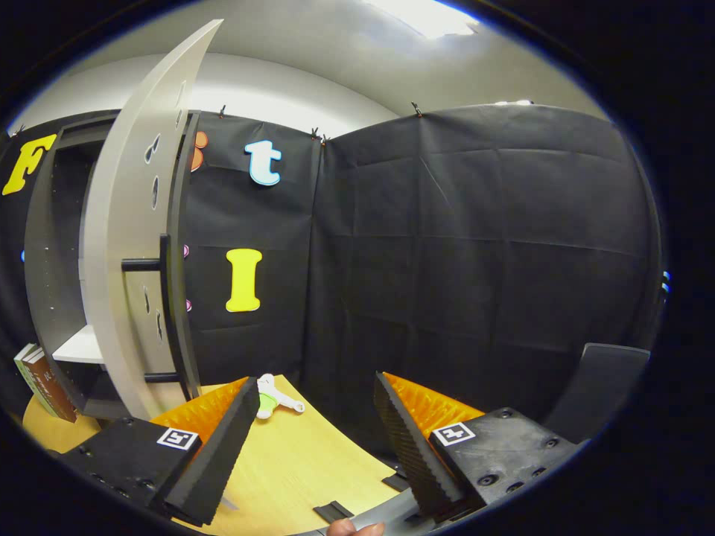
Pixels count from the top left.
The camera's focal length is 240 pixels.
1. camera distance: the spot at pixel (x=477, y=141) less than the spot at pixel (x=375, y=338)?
Yes
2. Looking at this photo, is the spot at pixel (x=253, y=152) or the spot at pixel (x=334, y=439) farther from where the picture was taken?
The spot at pixel (x=253, y=152)
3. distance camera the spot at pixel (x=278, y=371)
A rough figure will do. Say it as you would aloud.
One thousand three hundred eleven millimetres
